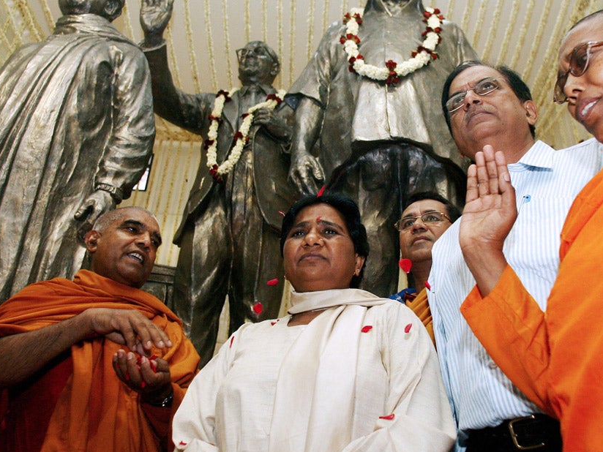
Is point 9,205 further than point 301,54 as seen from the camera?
No

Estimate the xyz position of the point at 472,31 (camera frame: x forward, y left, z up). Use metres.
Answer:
(4.94, -1.37, 1.56)

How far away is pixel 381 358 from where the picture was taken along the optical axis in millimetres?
1456

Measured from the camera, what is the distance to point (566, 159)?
1541mm

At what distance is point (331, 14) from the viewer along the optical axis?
498 centimetres

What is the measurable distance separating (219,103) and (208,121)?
5.8 inches

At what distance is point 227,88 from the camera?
5.52 meters

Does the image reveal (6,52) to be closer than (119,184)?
No

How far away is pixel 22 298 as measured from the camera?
6.91 feet

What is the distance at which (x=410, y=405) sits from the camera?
4.23 ft

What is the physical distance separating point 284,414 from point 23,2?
4776mm

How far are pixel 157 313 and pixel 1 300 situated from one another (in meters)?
0.62

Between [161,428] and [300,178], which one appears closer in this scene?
[161,428]

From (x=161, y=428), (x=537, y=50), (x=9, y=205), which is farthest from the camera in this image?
(x=537, y=50)

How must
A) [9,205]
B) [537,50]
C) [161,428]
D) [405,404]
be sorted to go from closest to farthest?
1. [405,404]
2. [161,428]
3. [9,205]
4. [537,50]

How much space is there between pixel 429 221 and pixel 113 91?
179cm

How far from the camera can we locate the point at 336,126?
3.02m

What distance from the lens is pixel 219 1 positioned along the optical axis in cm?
501

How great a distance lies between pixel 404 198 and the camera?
281cm

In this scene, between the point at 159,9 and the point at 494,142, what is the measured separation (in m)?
2.51

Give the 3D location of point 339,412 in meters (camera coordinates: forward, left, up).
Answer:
(1.31, -0.08, -0.39)

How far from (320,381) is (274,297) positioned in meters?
1.97

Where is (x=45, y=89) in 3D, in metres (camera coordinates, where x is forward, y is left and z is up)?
(2.92, 1.22, 0.65)
